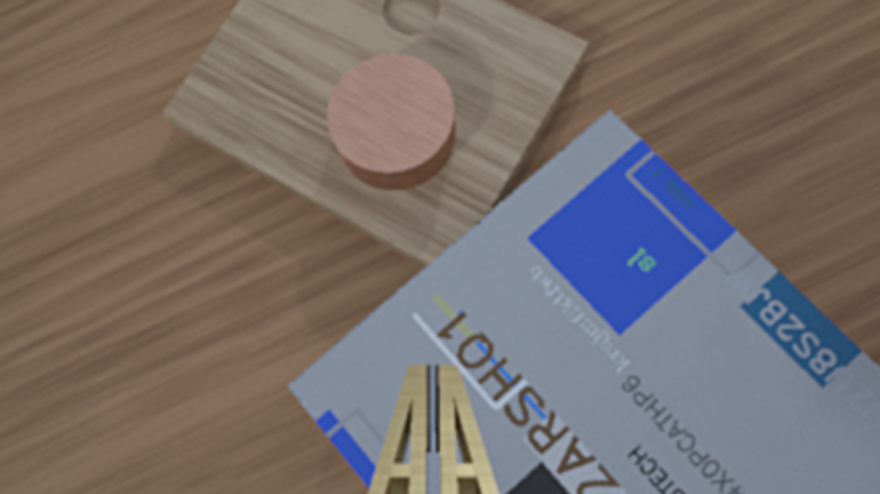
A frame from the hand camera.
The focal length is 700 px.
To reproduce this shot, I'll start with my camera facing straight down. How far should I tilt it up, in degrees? 16
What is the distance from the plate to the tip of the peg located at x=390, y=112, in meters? 0.020
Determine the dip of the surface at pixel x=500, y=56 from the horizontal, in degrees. 0
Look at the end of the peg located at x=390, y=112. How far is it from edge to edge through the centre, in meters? 0.049
